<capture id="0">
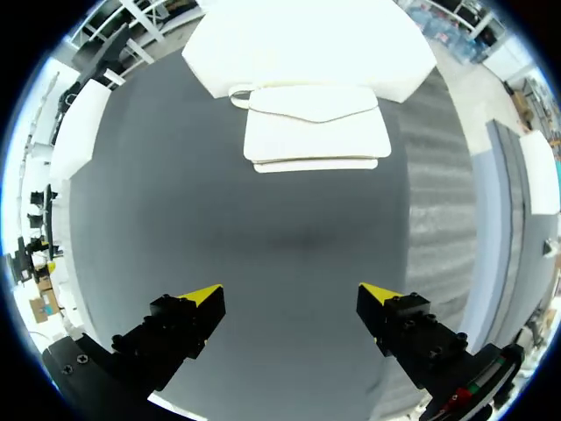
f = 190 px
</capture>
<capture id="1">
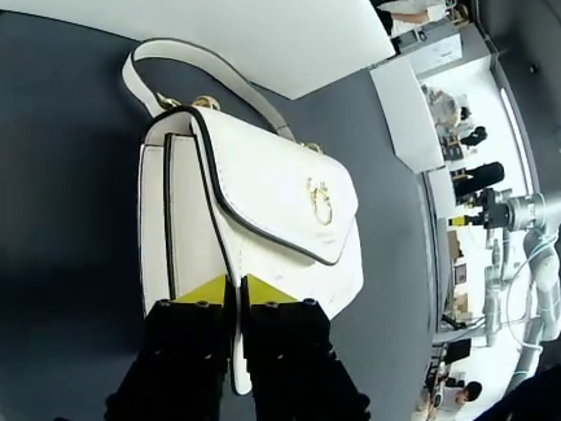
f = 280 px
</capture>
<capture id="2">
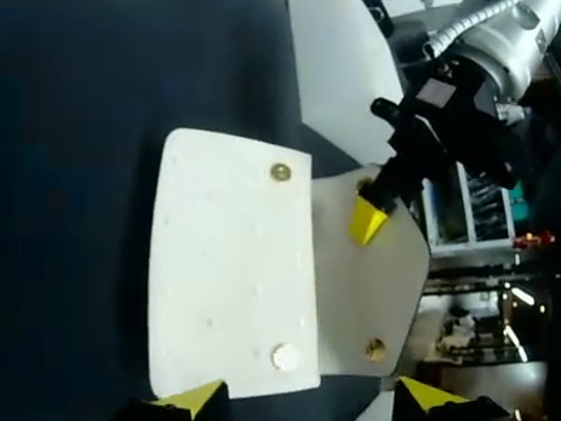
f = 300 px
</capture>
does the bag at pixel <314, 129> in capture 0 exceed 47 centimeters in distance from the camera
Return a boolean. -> false
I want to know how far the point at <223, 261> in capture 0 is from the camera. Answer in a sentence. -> It's about 29.2 centimeters away.
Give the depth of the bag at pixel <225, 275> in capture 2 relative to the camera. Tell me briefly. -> 19.6 centimeters.
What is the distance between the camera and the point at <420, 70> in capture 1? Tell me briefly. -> Looks like 417.1 centimeters.
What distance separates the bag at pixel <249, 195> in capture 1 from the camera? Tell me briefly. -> Maybe 11.8 centimeters.
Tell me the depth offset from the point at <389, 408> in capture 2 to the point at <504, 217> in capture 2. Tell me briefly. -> Close to 146.1 centimeters.
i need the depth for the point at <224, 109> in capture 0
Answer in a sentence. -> Its depth is about 29.4 centimeters.
